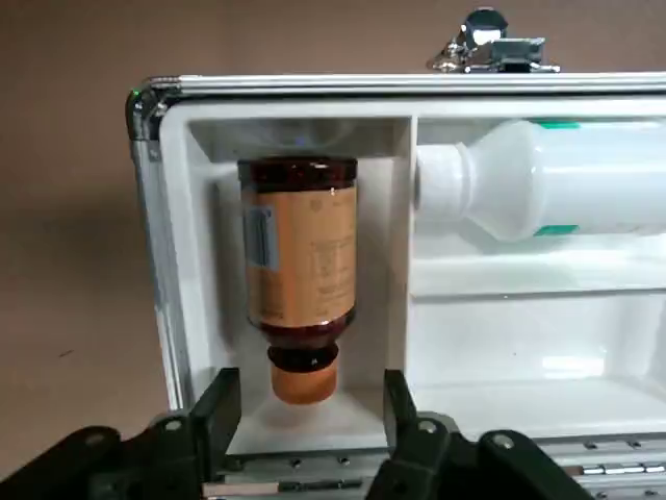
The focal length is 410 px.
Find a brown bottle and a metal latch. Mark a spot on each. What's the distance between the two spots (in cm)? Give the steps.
Brown bottle: at (299, 198), depth ≈ 13.4 cm
Metal latch: at (482, 49), depth ≈ 13.3 cm
Difference across the image ≈ 7.9 cm
Depth difference = 13.4 − 13.3 = 0.1 cm
Total distance = √(difference across the image² + depth difference²) = √(7.9² + 0.1²) = 7.9 cm
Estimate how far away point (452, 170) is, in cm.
14.2
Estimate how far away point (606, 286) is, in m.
0.165
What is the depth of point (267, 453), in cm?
17.4
